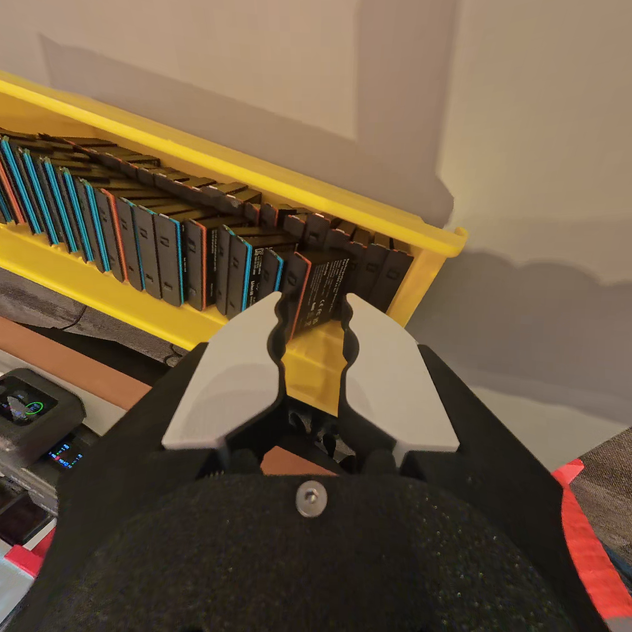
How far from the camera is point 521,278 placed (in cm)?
17.9

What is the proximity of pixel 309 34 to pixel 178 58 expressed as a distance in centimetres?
9.0

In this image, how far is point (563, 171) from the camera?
0.15 m

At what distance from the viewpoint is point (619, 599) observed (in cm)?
77.2

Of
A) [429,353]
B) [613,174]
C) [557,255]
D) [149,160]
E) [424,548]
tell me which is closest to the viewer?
[424,548]

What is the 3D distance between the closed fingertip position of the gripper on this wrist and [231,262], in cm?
5.0

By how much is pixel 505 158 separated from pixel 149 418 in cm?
20.6

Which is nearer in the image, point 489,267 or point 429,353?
point 429,353

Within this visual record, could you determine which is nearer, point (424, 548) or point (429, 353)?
point (424, 548)

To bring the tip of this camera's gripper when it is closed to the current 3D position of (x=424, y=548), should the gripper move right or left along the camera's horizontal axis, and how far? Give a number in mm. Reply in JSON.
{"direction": "right", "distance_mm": 19}

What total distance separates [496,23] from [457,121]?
0.04 m

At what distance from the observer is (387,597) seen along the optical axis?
3.8 centimetres

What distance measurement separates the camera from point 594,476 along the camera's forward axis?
1.06m

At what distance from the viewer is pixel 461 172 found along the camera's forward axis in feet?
0.52

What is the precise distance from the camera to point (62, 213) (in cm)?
16.3

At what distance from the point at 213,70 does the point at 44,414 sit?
31.7 cm

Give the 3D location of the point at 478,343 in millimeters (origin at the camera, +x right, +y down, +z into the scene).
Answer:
(130, 22, 211)

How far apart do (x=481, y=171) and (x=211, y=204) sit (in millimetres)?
166

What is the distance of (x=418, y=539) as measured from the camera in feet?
0.14

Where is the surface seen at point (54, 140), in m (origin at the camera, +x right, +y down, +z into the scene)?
(-0.175, -0.117, 0.178)

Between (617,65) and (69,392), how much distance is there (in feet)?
1.49

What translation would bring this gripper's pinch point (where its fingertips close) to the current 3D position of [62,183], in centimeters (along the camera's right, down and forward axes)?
(-14.0, -6.4, 0.4)

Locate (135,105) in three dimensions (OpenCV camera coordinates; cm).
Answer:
(-13.3, -15.5, 19.6)

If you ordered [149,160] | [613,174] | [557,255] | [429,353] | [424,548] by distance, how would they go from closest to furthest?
[424,548] < [429,353] < [613,174] < [557,255] < [149,160]

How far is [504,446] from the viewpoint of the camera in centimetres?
6.2

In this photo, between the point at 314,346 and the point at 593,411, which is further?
the point at 593,411

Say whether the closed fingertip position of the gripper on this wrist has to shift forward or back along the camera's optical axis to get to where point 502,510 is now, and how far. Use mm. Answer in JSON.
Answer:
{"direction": "back", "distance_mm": 92}
